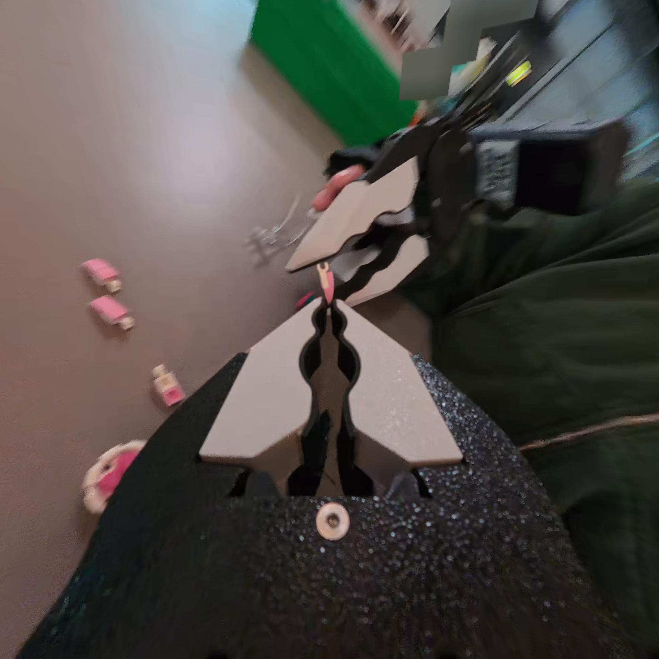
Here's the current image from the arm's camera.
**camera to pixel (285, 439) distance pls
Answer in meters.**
0.07 m

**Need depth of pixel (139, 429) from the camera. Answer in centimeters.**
14 cm

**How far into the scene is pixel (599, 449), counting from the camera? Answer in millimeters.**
208 mm

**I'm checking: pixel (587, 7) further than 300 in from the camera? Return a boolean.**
false

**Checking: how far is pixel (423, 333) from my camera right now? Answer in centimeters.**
36 cm

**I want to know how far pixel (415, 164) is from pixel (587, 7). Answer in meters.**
6.74 m

